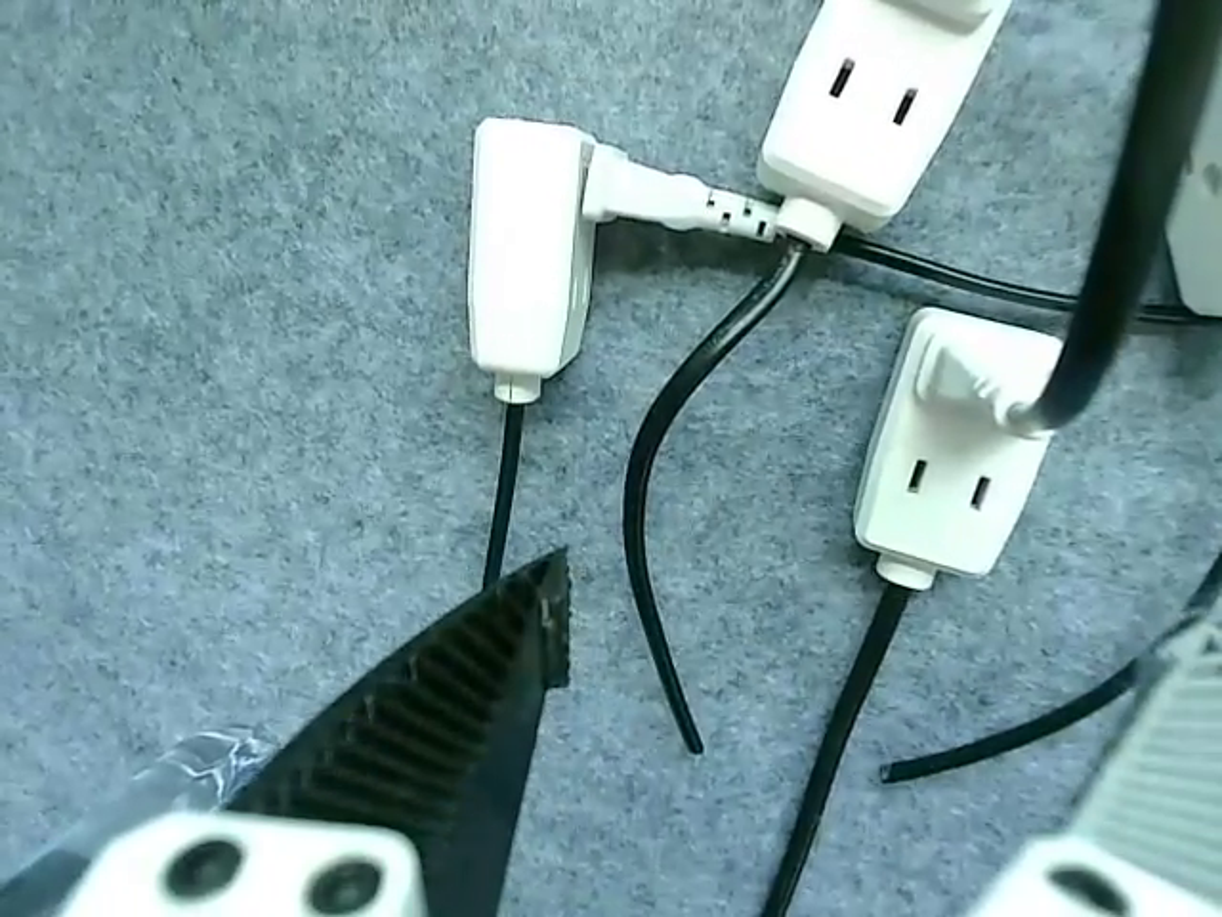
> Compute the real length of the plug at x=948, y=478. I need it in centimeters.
I'd put the plug at x=948, y=478 at 5.4 cm.
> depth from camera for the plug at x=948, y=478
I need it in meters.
Somewhere near 0.162 m.
